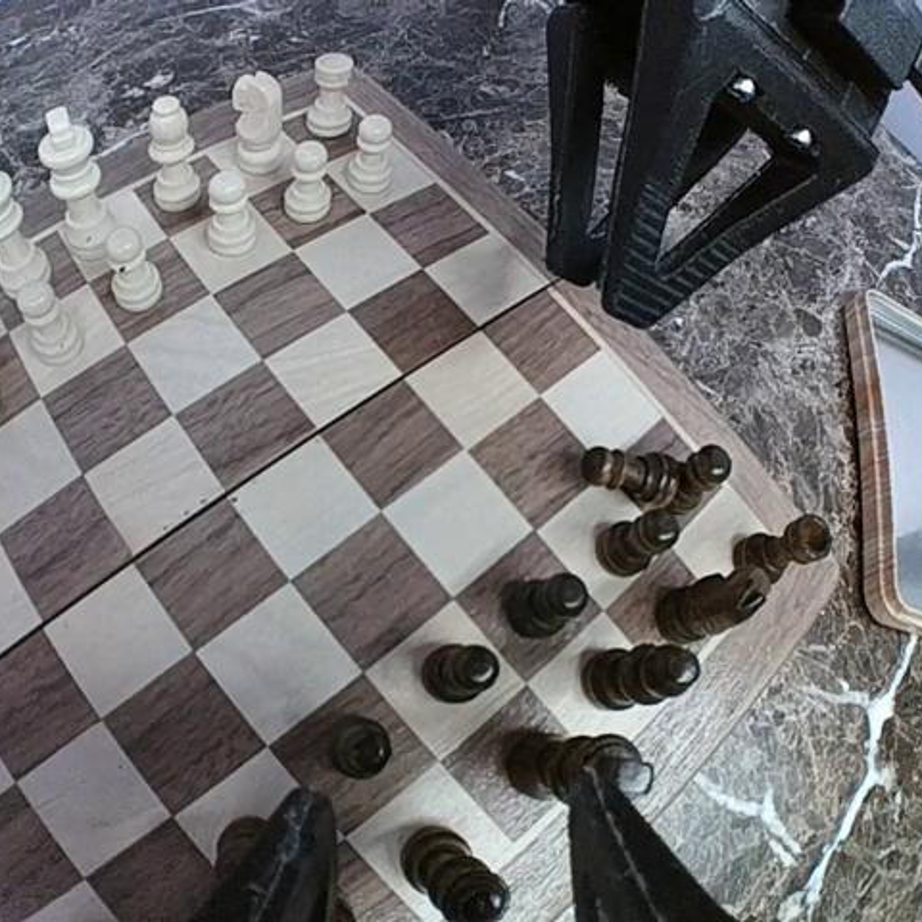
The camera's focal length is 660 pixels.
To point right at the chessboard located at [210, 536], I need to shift sixty-two millimetres to the left and three millimetres up.
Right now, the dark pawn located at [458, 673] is forty-eight millimetres from the gripper tips.
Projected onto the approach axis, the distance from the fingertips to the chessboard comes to seventy-nine millimetres.
